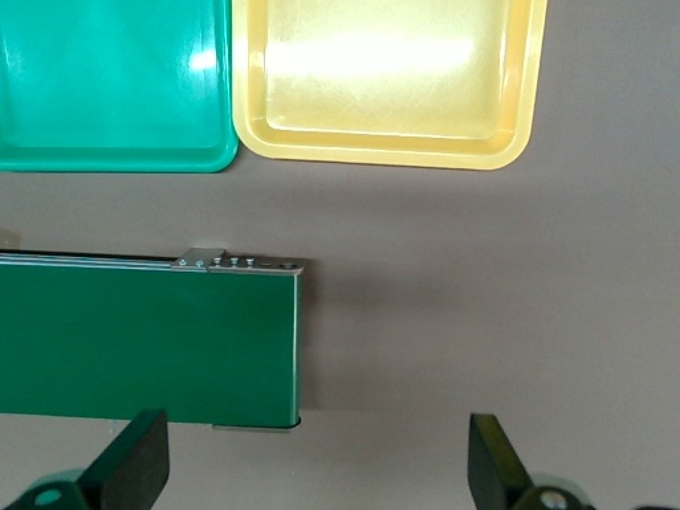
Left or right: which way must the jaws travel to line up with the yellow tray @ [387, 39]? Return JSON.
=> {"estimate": "right"}
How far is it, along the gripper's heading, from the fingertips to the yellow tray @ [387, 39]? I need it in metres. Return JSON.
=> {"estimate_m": 0.323}
